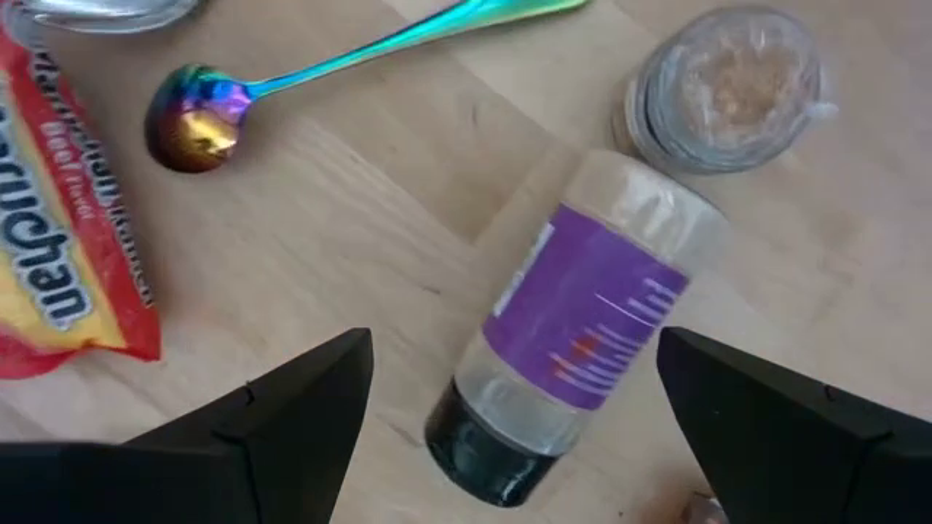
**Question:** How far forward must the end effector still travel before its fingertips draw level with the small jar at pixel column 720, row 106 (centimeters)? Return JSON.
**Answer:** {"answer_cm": 1.7}

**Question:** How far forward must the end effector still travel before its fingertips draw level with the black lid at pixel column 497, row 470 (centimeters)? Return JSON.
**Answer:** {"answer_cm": 1.8}

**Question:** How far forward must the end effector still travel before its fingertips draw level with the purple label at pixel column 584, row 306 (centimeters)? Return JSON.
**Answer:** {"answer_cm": 2.4}

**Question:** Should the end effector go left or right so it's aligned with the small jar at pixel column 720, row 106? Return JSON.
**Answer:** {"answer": "right"}

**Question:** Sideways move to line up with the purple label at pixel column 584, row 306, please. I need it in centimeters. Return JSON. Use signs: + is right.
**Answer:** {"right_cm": 2.2}

